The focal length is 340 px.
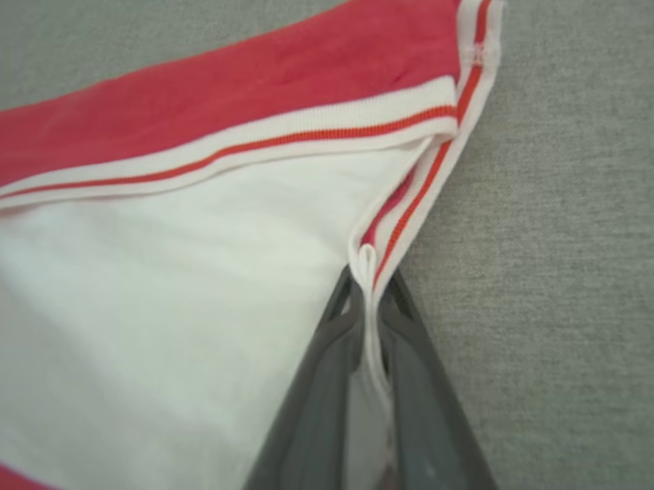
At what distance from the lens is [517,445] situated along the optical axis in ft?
0.249

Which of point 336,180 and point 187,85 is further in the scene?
point 187,85

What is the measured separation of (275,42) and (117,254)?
100 mm

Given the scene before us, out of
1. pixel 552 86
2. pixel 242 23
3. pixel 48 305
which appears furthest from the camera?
pixel 242 23

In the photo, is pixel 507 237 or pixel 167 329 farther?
pixel 167 329

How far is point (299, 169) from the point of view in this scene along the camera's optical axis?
4.47 inches

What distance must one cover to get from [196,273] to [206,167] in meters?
0.038

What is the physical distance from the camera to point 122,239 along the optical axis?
12.6cm

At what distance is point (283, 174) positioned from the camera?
0.377ft

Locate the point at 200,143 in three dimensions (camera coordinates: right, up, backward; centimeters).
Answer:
(-4.6, 3.8, -12.6)

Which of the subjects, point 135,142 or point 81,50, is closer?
point 135,142

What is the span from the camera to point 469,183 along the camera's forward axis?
0.099m

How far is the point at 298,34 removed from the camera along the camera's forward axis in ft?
0.424

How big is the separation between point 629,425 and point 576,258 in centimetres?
4.2

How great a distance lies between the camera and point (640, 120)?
92mm

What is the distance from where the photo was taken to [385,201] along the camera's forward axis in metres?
0.100

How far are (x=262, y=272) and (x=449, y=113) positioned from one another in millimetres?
77

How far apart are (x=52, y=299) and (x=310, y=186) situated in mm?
104

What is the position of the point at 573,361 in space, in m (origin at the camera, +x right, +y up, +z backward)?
(0.062, -0.029, -0.078)

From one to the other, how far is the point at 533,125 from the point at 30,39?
0.278 metres

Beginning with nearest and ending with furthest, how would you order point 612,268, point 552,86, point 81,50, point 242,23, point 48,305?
1. point 612,268
2. point 552,86
3. point 48,305
4. point 242,23
5. point 81,50

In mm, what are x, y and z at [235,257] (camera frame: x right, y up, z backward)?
(-30, -4, -113)

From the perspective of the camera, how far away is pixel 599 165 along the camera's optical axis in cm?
9.0
